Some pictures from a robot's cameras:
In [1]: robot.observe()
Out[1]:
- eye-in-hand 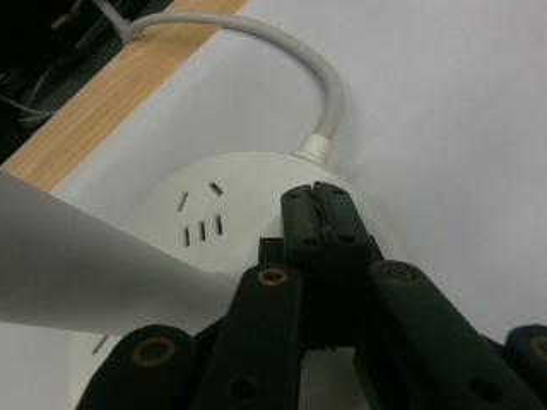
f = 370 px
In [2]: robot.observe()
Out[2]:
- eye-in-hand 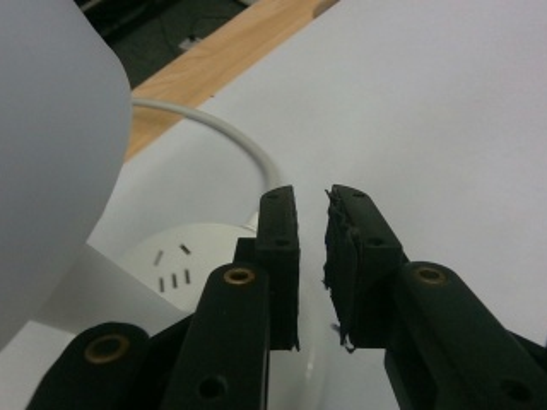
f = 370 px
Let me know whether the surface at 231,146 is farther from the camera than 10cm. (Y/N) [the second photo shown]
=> Y
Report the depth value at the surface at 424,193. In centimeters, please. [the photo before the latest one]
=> 13.5cm or so.
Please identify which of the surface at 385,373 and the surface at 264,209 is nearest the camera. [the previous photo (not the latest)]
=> The surface at 385,373 is nearer the lens.
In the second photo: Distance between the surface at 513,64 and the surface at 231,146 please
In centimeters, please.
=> That's roughly 19.0cm.
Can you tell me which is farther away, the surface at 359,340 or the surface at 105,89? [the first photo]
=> The surface at 105,89 is the more distant one.
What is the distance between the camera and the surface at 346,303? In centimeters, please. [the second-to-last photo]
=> The depth is 7.9cm.
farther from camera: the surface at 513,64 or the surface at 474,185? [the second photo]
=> The surface at 513,64 is deeper.
